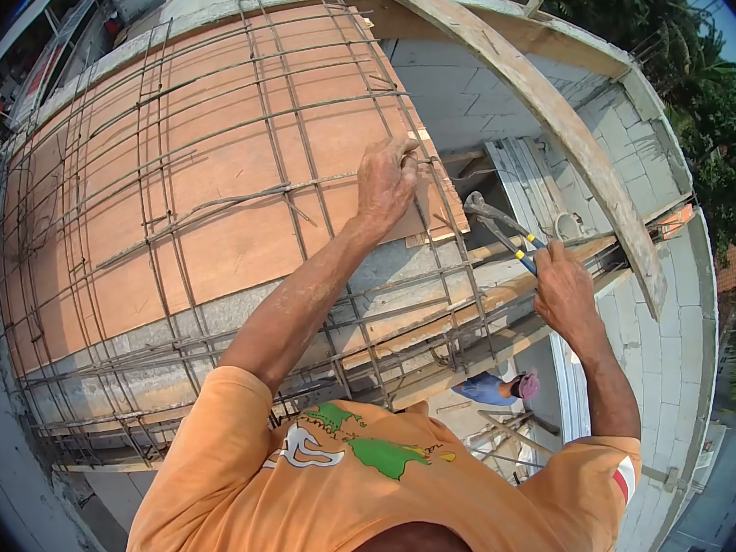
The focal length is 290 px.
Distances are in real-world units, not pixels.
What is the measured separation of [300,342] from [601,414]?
0.380 metres

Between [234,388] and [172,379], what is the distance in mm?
243

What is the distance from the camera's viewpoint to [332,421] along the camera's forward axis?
31.5 centimetres

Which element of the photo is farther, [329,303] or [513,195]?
[513,195]

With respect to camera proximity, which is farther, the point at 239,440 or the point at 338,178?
the point at 338,178

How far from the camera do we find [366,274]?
16.72 inches

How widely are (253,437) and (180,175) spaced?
0.418 m

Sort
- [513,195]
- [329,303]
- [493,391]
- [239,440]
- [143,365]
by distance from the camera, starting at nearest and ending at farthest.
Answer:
[239,440], [329,303], [143,365], [513,195], [493,391]

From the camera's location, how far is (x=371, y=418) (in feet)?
1.204

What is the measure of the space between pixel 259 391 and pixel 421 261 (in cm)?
29.8

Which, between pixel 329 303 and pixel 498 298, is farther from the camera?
pixel 498 298

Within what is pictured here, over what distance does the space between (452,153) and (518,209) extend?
0.632 m

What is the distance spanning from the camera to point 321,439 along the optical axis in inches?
10.76

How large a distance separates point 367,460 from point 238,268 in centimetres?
30.4

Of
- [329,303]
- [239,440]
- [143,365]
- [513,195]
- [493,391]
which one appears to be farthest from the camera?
[493,391]

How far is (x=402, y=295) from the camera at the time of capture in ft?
1.412

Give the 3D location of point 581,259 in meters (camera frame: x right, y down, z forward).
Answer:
(0.463, -0.037, 0.507)

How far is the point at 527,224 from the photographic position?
1.724m

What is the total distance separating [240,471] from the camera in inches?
6.65

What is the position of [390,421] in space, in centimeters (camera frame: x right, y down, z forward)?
(3.0, 20.5, 37.3)

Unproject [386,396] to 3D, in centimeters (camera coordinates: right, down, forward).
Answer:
(2.8, 18.3, 41.6)

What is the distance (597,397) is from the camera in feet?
0.813

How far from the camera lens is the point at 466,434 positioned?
136.58 inches
